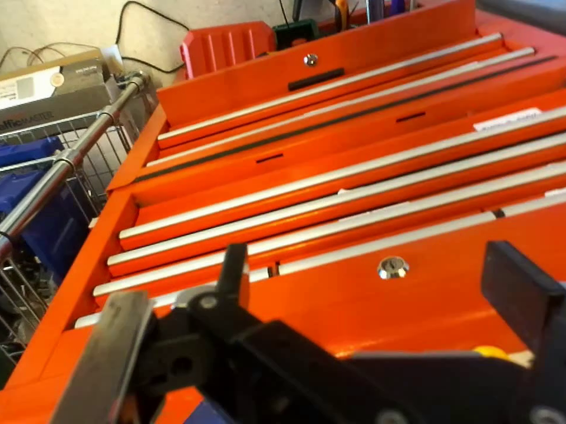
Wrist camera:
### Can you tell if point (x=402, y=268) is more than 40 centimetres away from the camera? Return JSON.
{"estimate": false}

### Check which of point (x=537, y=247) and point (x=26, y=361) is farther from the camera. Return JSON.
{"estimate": "point (x=26, y=361)"}

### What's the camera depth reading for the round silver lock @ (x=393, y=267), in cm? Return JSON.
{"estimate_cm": 30.7}

